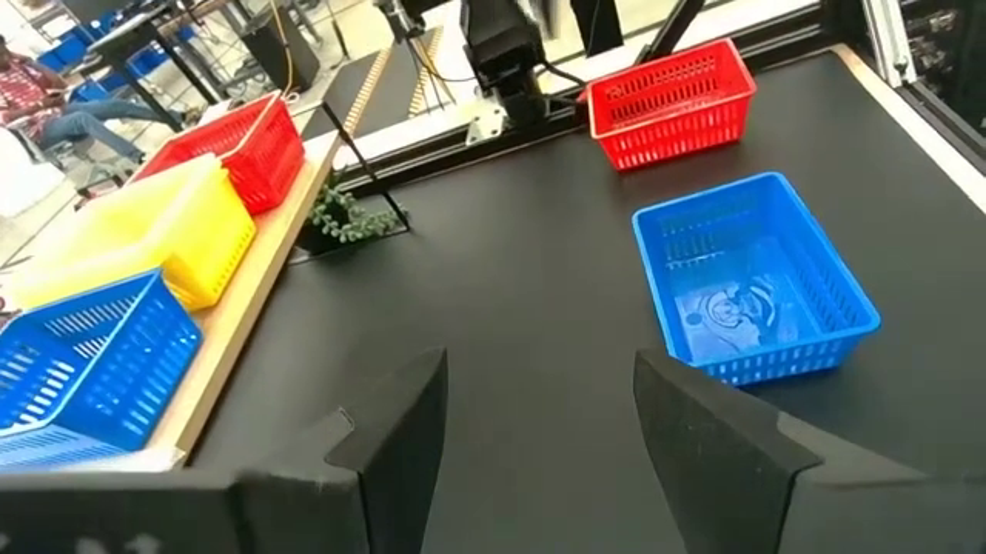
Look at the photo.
Q1. Along the gripper's pointing direction, would the yellow basket @ <173, 223> lie beyond a 0.1 meters advance? (Y/N)
A1. Y.

Q2. How far away along the pointing direction is the blue basket @ <768, 314> from the gripper fingertips?
A2. 0.238 meters.

Q3. How far must the arm move sideways so the gripper is aligned with the yellow basket @ <173, 223>?
A3. 0.241 meters to the left.

